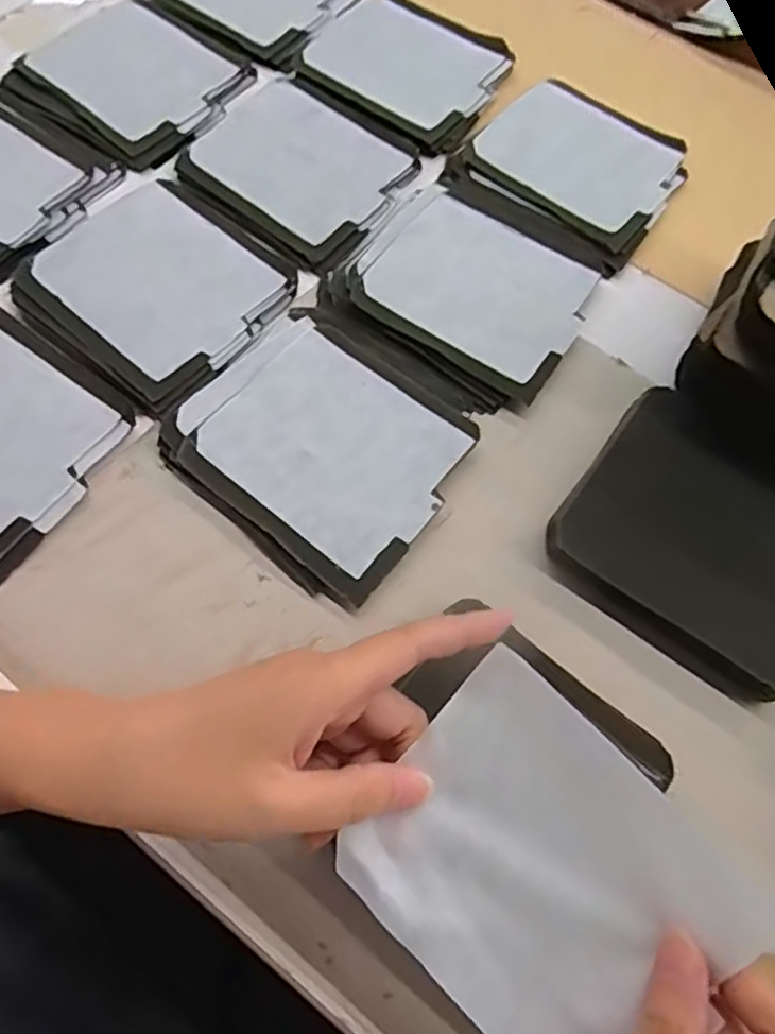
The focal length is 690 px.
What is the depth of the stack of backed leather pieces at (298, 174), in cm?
48.6
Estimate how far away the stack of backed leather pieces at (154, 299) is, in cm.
43.7
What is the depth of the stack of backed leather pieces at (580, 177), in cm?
49.7
